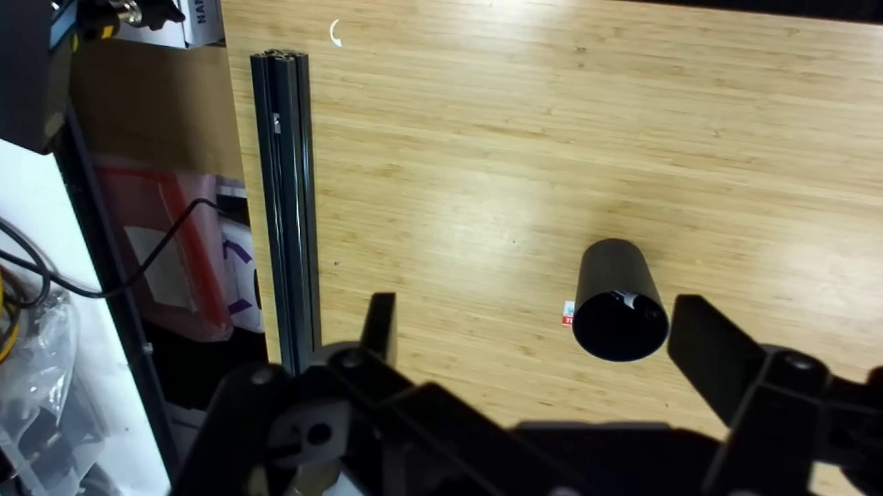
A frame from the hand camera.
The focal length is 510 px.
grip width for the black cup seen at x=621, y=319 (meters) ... 0.086
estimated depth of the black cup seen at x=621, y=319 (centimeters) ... 54.6
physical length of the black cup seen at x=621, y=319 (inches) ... 5.3
